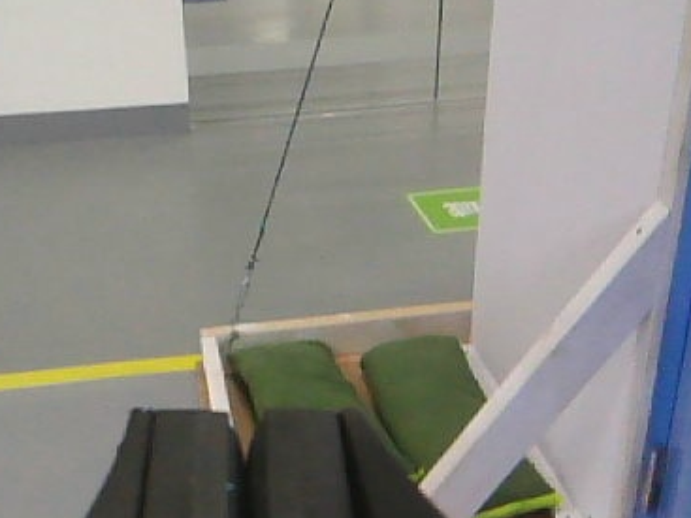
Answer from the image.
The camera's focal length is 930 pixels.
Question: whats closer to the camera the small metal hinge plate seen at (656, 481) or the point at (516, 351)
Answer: The small metal hinge plate seen at (656, 481).

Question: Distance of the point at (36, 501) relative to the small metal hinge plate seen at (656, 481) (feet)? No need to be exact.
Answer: 3 feet.

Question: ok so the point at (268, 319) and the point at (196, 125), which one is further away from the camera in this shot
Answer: The point at (196, 125).

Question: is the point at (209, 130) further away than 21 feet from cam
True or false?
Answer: False.

